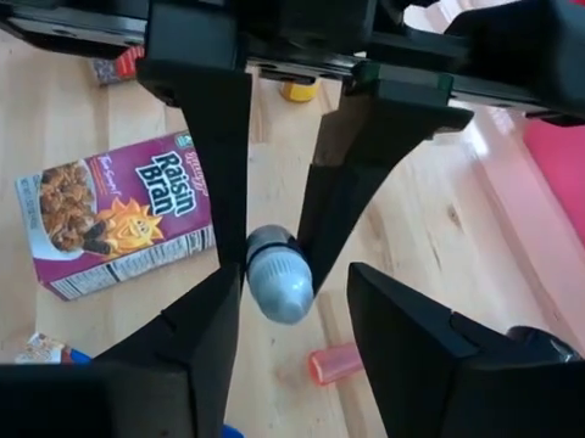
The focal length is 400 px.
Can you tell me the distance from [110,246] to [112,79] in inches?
6.52

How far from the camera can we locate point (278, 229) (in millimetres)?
130

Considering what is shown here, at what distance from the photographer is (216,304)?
0.078 meters

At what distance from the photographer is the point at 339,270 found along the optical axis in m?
0.285

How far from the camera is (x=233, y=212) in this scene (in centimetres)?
11.8

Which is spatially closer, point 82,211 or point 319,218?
point 319,218

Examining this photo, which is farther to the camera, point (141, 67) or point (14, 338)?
point (14, 338)

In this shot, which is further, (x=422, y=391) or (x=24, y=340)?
(x=24, y=340)

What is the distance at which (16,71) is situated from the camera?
312mm

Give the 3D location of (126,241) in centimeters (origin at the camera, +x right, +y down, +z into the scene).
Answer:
(-9.6, 1.3, 22.4)

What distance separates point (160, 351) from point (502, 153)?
0.375m

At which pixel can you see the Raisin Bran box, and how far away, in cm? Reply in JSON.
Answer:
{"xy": [115, 213], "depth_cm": 23.0}

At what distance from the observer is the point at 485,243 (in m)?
0.317

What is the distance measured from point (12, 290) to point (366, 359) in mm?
240

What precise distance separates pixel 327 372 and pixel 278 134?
189 mm

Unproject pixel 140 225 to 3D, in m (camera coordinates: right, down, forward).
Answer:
(-0.090, 0.004, 0.230)

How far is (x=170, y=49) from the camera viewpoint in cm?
9.5

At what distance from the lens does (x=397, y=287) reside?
90 millimetres
